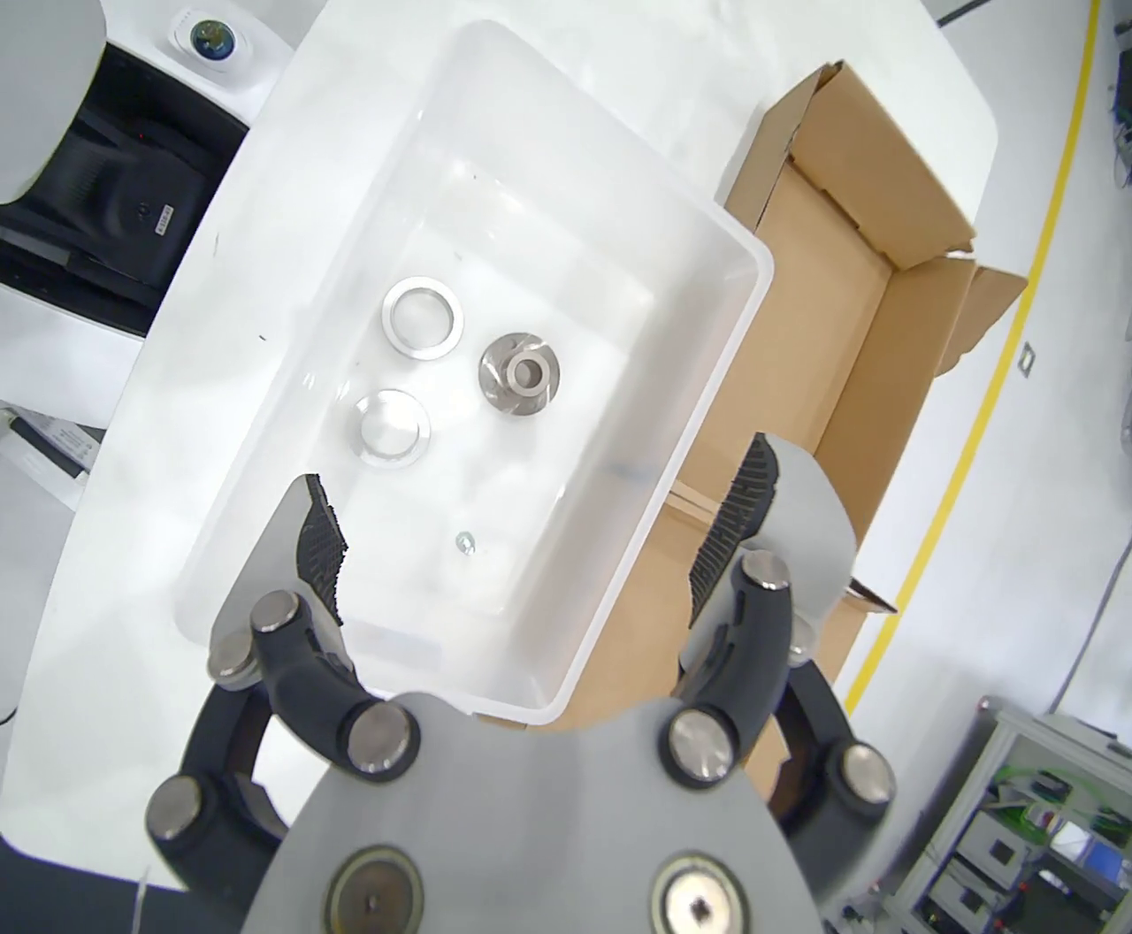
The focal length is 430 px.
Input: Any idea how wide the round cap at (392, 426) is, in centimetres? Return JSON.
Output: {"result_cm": 4}
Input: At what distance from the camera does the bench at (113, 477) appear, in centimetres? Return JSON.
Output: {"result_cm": 23}
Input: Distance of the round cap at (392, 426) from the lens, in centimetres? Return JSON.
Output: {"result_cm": 27}
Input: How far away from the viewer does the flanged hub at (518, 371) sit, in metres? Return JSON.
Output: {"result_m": 0.28}
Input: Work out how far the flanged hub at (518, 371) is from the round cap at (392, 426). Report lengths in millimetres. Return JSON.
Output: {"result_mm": 89}
